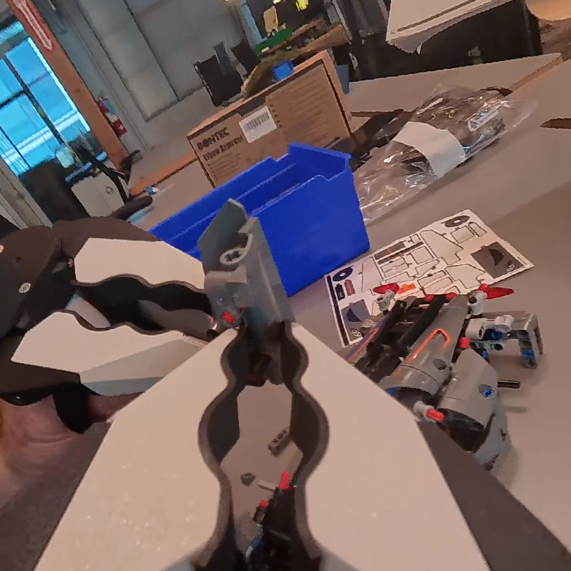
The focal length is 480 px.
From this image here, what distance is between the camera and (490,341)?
1.013ft

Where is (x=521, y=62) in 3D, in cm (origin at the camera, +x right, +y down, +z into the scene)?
(36.4, -32.8, 85.1)

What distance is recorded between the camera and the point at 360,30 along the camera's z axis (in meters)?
1.723

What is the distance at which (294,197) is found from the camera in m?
0.500

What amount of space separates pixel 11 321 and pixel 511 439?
26.2cm

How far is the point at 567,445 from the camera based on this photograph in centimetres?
24.7

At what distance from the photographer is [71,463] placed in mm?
79

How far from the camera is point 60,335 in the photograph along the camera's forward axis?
18.6 cm

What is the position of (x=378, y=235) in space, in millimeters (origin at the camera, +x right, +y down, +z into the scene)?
(105, -48, 579)

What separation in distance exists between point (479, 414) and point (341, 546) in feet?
0.652

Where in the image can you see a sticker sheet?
(429, 266)

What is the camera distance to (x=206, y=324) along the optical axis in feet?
0.688

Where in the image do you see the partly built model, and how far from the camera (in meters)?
(444,359), 0.268 meters

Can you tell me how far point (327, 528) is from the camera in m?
0.068
